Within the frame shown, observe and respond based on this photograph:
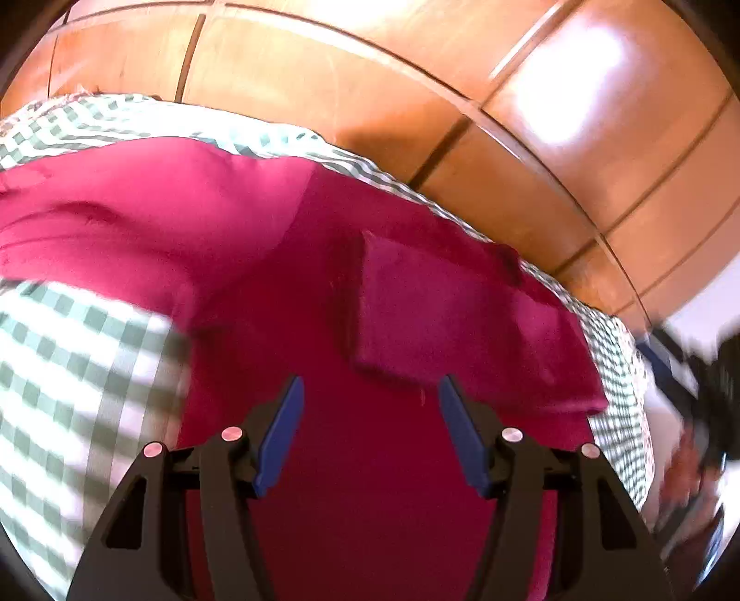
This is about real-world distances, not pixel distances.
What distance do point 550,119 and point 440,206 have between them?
0.723ft

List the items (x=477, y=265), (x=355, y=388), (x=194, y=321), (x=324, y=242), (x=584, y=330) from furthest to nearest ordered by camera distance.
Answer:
(x=584, y=330), (x=477, y=265), (x=324, y=242), (x=355, y=388), (x=194, y=321)

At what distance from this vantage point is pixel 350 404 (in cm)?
14.4

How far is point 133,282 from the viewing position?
99mm

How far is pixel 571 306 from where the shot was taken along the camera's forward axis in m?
0.452

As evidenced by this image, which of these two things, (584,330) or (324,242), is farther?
(584,330)

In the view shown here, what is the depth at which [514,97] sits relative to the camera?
0.256 metres

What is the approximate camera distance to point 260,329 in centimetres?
14.0

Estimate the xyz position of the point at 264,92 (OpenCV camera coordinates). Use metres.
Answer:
(-0.135, -0.277, 0.269)

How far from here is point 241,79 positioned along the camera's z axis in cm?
24.8

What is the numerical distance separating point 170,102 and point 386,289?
0.408 metres

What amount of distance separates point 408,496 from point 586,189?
0.505 meters

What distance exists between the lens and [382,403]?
0.153 meters

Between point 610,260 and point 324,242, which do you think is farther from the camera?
point 610,260

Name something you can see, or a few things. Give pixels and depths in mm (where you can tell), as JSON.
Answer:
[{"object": "glossy wooden wardrobe", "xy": [416, 92], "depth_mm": 273}, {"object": "green-and-white checked bedcover", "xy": [69, 360]}, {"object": "square patch pocket", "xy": [416, 314], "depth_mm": 193}, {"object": "magenta garment", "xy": [259, 259], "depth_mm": 159}]

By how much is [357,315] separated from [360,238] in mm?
62

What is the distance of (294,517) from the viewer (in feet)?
0.323

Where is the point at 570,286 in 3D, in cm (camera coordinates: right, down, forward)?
(45.9, -4.7, 52.8)
